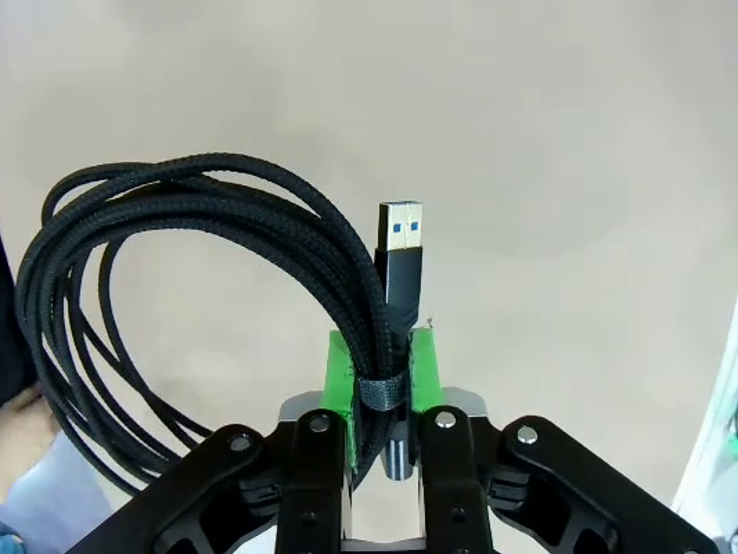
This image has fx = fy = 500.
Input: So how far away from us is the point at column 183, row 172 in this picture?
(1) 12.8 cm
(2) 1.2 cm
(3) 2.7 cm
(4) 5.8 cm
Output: 1
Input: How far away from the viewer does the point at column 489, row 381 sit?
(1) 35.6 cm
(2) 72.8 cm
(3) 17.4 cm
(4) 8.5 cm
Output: 1
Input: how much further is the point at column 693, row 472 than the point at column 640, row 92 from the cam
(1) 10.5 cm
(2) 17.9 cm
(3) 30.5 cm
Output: 3
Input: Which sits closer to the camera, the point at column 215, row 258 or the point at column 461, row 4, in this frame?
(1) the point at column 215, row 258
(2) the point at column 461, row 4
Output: 2
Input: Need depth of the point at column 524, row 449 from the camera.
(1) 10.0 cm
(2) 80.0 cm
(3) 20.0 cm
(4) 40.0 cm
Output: 1
